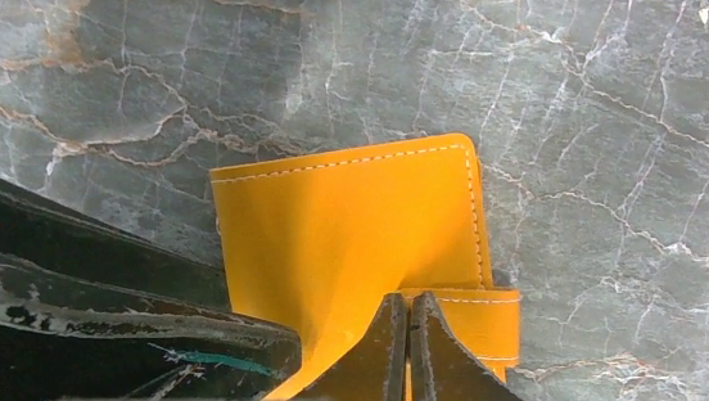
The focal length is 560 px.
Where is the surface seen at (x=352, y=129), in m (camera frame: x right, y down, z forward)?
(0.000, -0.020, 0.164)

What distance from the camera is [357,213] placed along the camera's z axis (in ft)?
0.497

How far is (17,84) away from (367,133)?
0.330 feet

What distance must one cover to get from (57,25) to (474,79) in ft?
0.388

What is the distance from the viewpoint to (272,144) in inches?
6.56

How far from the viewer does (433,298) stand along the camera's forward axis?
13.4cm

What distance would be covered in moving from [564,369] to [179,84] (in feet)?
0.473

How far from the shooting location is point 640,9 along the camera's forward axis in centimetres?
15.3

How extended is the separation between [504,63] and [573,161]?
0.115 ft

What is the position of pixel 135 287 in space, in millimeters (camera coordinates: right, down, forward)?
(-54, 22, 144)

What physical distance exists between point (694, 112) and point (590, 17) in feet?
0.137

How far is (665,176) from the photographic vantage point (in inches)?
6.19

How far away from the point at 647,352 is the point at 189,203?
14.9 cm

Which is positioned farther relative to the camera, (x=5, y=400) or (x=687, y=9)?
(x=687, y=9)

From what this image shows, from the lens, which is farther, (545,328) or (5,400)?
(545,328)

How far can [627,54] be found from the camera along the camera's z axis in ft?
0.507

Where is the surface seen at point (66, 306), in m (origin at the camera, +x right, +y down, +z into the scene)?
(-0.043, 0.016, 0.087)

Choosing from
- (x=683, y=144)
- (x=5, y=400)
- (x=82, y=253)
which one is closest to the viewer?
(x=5, y=400)

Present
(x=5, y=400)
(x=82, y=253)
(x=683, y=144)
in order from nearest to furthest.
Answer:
(x=5, y=400), (x=82, y=253), (x=683, y=144)

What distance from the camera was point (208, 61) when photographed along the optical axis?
166mm

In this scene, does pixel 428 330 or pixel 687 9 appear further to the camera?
pixel 687 9

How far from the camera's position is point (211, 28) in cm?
16.4

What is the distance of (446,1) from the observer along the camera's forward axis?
0.518ft
